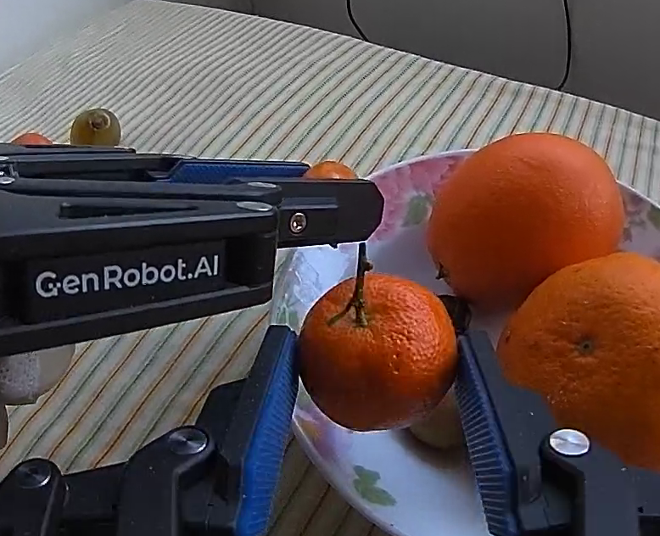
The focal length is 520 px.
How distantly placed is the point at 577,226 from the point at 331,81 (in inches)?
8.58

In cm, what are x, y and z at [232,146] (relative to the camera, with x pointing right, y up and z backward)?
(-5.7, 6.9, -29.0)

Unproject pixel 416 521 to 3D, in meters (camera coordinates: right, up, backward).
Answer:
(0.022, -0.069, -0.128)

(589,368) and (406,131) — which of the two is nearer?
(589,368)

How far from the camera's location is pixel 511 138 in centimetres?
17.9

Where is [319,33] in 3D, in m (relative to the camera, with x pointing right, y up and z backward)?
(-0.010, 0.180, -0.375)

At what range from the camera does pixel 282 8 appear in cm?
62.0

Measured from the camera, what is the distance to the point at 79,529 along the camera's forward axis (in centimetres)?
6.7

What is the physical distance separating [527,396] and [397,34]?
559 mm

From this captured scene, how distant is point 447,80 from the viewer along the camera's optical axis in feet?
1.07

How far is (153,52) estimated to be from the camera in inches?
15.05

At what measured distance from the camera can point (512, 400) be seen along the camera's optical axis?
90 mm

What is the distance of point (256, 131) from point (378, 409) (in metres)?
0.23

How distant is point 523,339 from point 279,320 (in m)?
0.08

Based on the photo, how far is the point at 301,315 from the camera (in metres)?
0.18

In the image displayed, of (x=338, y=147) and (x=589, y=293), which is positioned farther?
(x=338, y=147)

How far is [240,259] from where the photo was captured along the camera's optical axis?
0.09 metres

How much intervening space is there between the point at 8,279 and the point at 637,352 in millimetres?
132

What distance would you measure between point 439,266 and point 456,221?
20 millimetres

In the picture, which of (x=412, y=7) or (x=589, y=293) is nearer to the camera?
(x=589, y=293)

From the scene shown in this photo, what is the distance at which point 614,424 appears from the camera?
11.3 centimetres

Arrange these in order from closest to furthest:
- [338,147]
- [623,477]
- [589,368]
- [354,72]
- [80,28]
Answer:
[623,477] < [589,368] < [338,147] < [354,72] < [80,28]

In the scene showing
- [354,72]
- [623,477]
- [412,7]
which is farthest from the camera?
[412,7]
